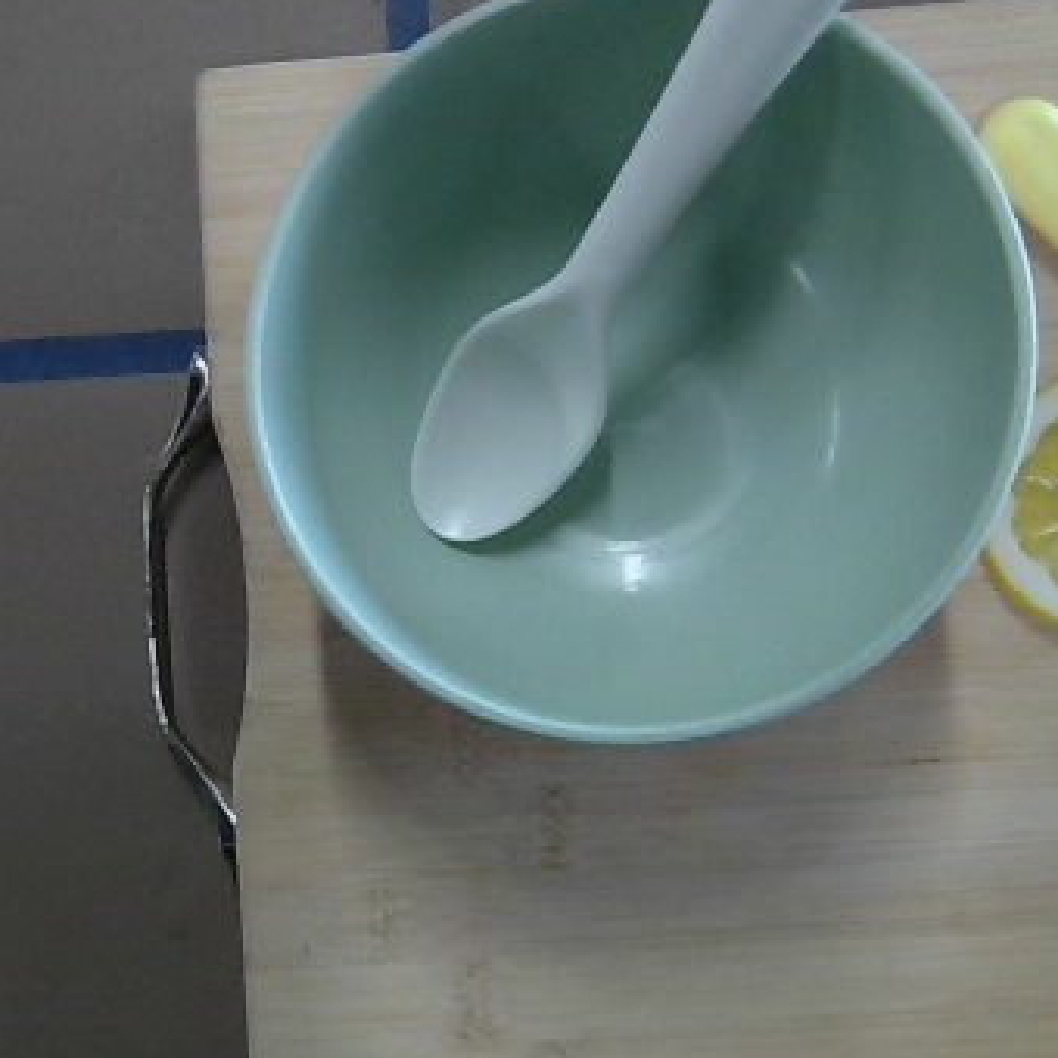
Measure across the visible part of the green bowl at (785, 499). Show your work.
True size ≈ 13.5 cm
Opposite edges: (272, 238), (1010, 484)
Apparent size = √((1010 − 272)² + (484 − 238)²) = 778 px
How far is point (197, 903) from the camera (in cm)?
34.0
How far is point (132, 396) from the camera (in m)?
0.342
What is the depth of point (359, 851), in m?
0.322
